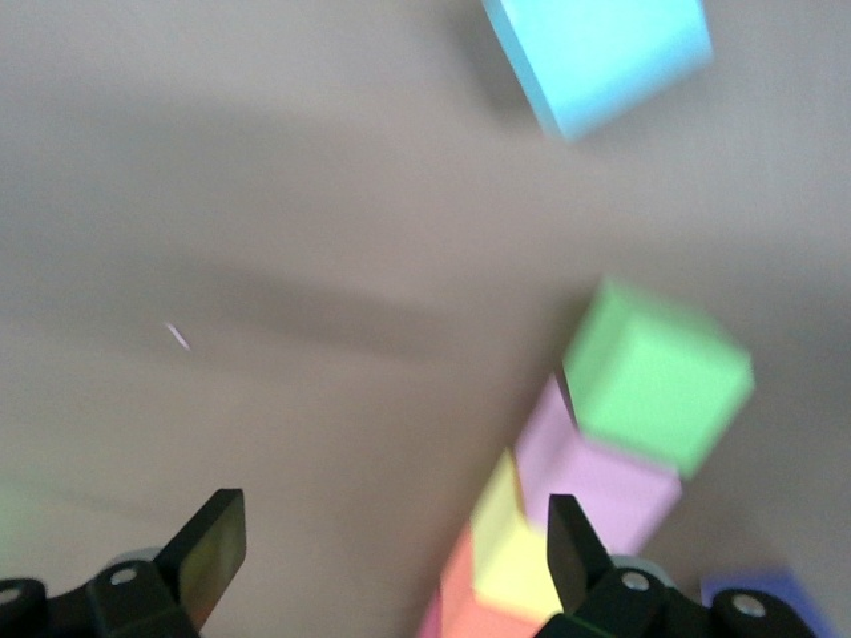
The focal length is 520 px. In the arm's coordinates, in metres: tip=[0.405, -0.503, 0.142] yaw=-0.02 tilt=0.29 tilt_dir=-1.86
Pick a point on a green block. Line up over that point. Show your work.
Green block: pixel (660, 379)
Where the gripper would land: (431, 339)
Error right in the picture ≈ 0.109 m
Error up in the picture ≈ 0.009 m (as if seen from straight overhead; perspective puts the point's pixel below the landing spot)
Picture right, in the arm's axes = (cos(yaw), sin(yaw)) = (cos(-0.02), sin(-0.02)) = (1.000, -0.020)
Picture up, in the arm's axes = (-sin(yaw), cos(yaw)) = (0.020, 1.000)
Move = error right × picture right + error up × picture up = 0.109 × (1.000, -0.020) + 0.009 × (0.020, 1.000) = (0.109, 0.007) m
Target = tip + move = (0.405, -0.503) + (0.109, 0.007) = (0.514, -0.496) m
Length of the move = √(0.109² + 0.007²) = 0.109 m
Lined up before moving (within 0.02 m)? 0.109 ≥ 0.02, so no
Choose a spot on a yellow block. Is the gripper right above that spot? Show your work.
Yellow block: pixel (512, 581)
Where the gripper would land: (431, 339)
Error right in the picture ≈ 0.049 m
Error up in the picture ≈ -0.132 m
Picture right, in the arm's axes = (cos(yaw), sin(yaw)) = (cos(-0.02), sin(-0.02)) = (1.000, -0.020)
Picture up, in the arm's axes = (-sin(yaw), cos(yaw)) = (0.020, 1.000)
Move = error right × picture right + error up × picture up = 0.049 × (1.000, -0.020) + (-0.132) × (0.020, 1.000) = (0.046, -0.133) m
Target = tip + move = (0.405, -0.503) + (0.046, -0.133) = (0.451, -0.636) m
Length of the move = √(0.046² + (-0.133)²) = 0.141 m
Lined up (within 0.02 m)? 0.141 ≥ 0.02, so no
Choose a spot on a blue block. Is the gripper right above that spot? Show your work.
Blue block: pixel (589, 59)
Where the gripper would land: (431, 339)
Error right in the picture ≈ 0.066 m
Error up in the picture ≈ 0.139 m
Picture right, in the arm's axes = (cos(yaw), sin(yaw)) = (cos(-0.02), sin(-0.02)) = (1.000, -0.020)
Picture up, in the arm's axes = (-sin(yaw), cos(yaw)) = (0.020, 1.000)
Move = error right × picture right + error up × picture up = 0.066 × (1.000, -0.020) + 0.139 × (0.020, 1.000) = (0.069, 0.138) m
Target = tip + move = (0.405, -0.503) + (0.069, 0.138) = (0.474, -0.365) m
Length of the move = √(0.069² + 0.138²) = 0.154 m
Lined up (within 0.02 m)? 0.154 ≥ 0.02, so no
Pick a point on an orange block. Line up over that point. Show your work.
Orange block: pixel (468, 618)
Where the gripper would land: (431, 339)
Error right in the picture ≈ 0.023 m
Error up in the picture ≈ -0.167 m
Picture right, in the arm's axes = (cos(yaw), sin(yaw)) = (cos(-0.02), sin(-0.02)) = (1.000, -0.020)
Picture up, in the arm's axes = (-sin(yaw), cos(yaw)) = (0.020, 1.000)
Move = error right × picture right + error up × picture up = 0.023 × (1.000, -0.020) + (-0.167) × (0.020, 1.000) = (0.020, -0.167) m
Target = tip + move = (0.405, -0.503) + (0.020, -0.167) = (0.425, -0.670) m
Length of the move = √(0.020² + (-0.167)²) = 0.168 m
Lined up before moving (within 0.02 m)? 0.168 ≥ 0.02, so no
